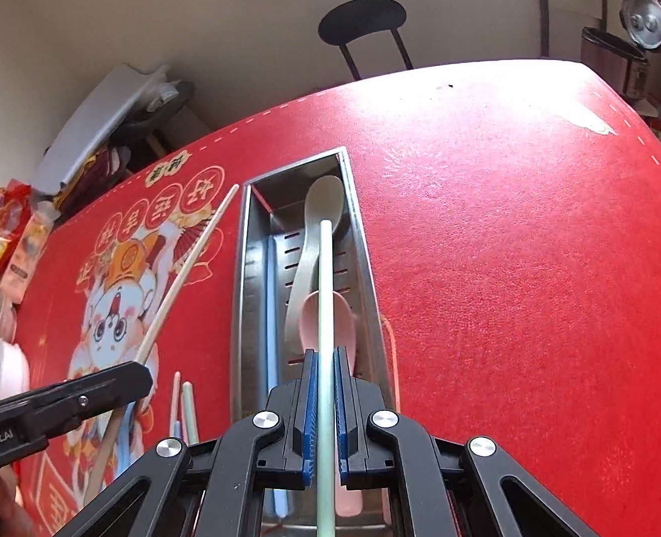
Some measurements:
What's the distance to pixel (x=223, y=315) from the camera position? Report lengths in cm. Round it. 25 centimeters
Okay, how far behind pixel (x=472, y=429) does pixel (x=144, y=60) sit? Report lengths in cm. Round it. 67 centimeters
Tell me if pixel (x=435, y=355) is nearer to the camera than 10 centimeters. no
